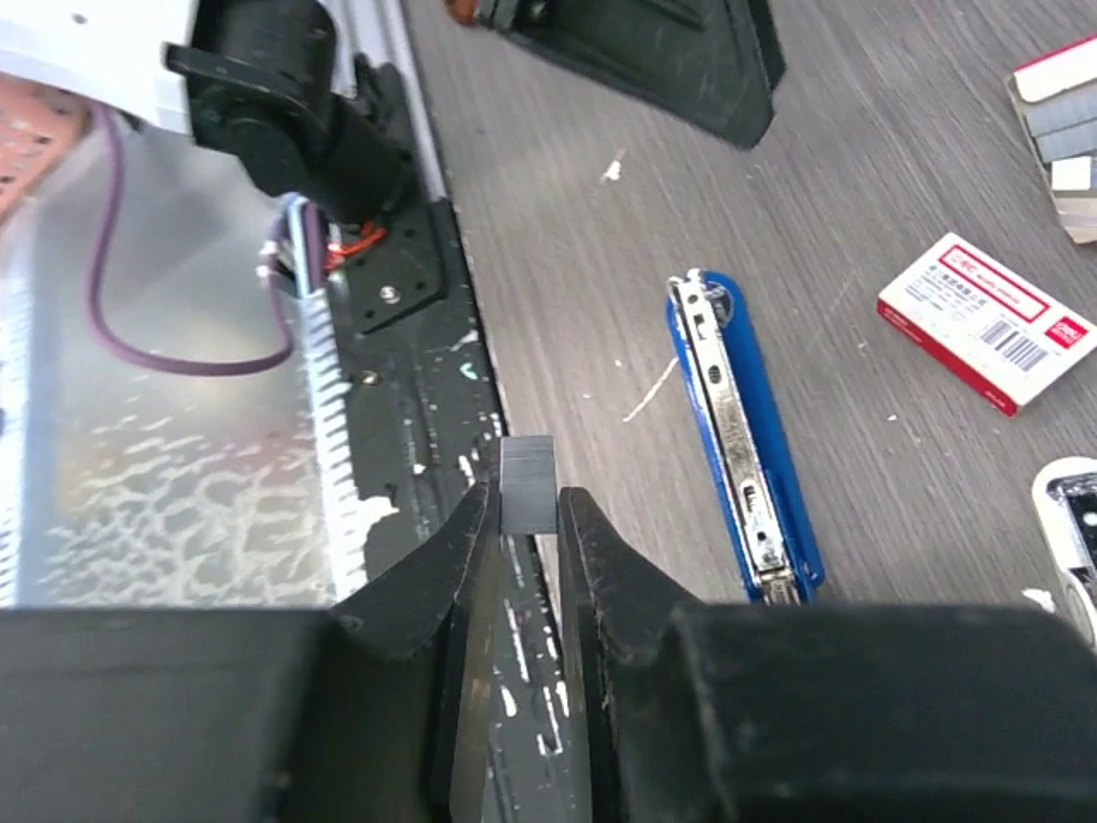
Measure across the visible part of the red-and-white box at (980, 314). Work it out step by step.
True span ≈ 6.7 cm
Endpoints: (915, 263), (1059, 377)
Apparent span = sqrt((1059 - 915)^2 + (377 - 263)^2) = 184 px
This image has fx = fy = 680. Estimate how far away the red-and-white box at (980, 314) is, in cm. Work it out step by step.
Distance from the camera = focal length * true span / apparent span = 680 * 6.7 / 184 = 24.8 cm
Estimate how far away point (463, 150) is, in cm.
43.1
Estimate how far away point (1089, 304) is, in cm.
25.6
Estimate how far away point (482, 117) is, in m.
0.430
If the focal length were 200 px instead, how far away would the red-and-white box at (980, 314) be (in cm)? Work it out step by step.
Distance from the camera = focal length * true span / apparent span = 200 * 6.7 / 184 = 7.3 cm
